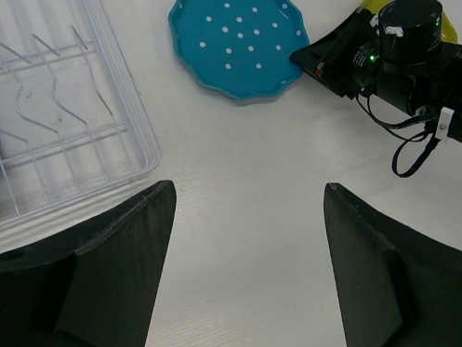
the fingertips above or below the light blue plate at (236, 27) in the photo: below
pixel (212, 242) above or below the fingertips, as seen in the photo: below
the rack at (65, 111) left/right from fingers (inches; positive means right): -9
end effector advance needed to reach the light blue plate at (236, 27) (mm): 372
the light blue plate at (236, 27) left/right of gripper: left
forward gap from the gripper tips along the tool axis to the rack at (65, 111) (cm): 22
